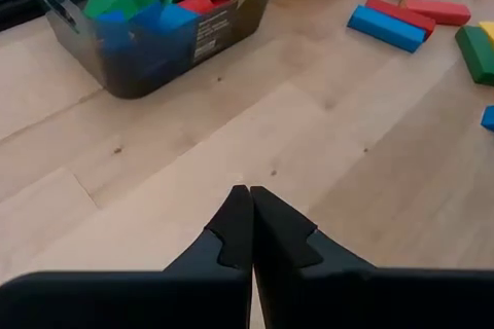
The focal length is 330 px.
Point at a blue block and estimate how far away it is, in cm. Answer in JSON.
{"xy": [396, 32], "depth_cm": 34.4}
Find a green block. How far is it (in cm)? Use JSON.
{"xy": [483, 62], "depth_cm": 32.9}
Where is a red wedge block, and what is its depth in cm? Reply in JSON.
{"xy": [417, 20], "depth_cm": 35.8}
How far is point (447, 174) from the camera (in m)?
0.269
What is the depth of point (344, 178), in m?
0.258
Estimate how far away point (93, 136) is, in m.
0.257
